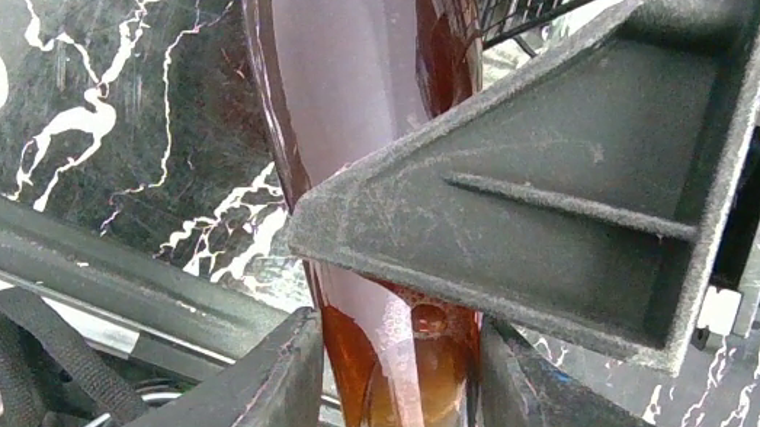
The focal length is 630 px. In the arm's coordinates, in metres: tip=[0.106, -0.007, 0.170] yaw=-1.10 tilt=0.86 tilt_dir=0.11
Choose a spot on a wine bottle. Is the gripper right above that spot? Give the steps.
Wine bottle: pixel (359, 5)
Going straight down, the gripper lands at: (400, 326)
Offset right in the image: about -0.017 m
Offset up in the image: about 0.067 m
Image right, in the arm's axes = (cos(yaw), sin(yaw)) = (cos(-1.10), sin(-1.10)) = (0.454, -0.891)
Image up, in the arm's axes = (-sin(yaw), cos(yaw)) = (0.891, 0.454)
Move = offset right * image right + offset up * image up = -0.017 * (0.454, -0.891) + 0.067 * (0.891, 0.454) = (0.052, 0.046) m
Target = tip + move = (0.106, -0.007) + (0.052, 0.046) = (0.158, 0.039) m
Distance to move = sqrt(0.052^2 + 0.046^2) = 0.069 m
Lined up (within 0.02 m)? 0.069 >= 0.02, so no
